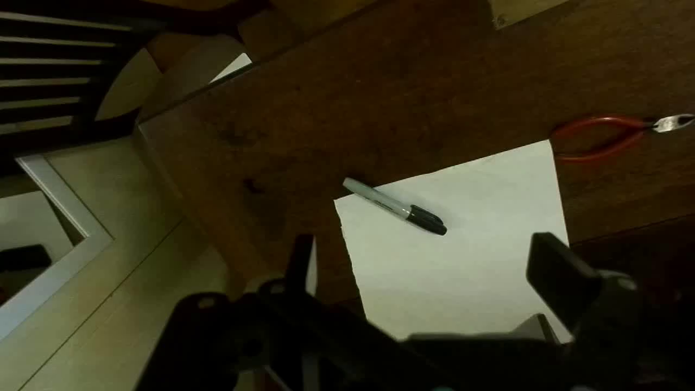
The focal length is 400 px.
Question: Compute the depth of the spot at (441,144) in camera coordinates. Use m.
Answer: About 0.44 m from the camera.

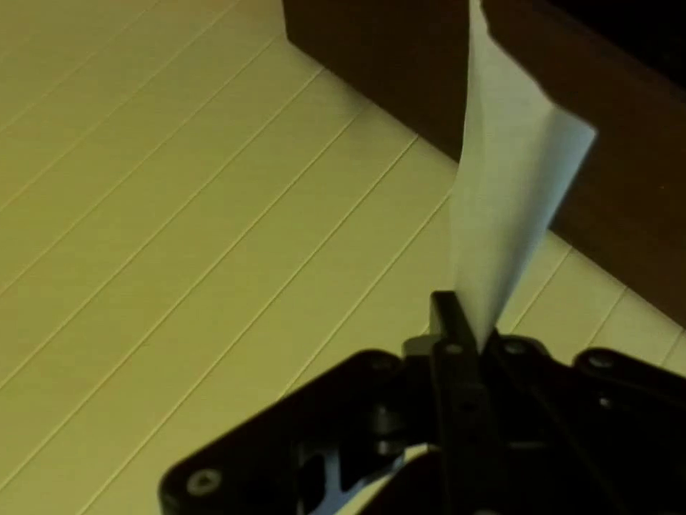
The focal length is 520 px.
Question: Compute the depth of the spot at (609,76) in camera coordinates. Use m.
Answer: About 0.42 m from the camera.

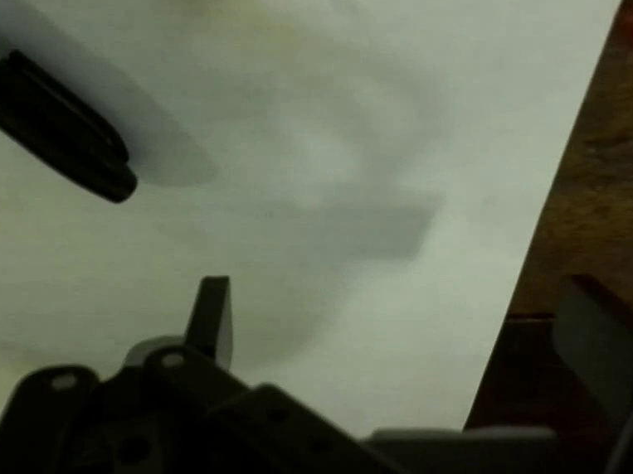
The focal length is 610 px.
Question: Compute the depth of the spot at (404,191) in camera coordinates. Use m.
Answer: About 0.20 m from the camera.

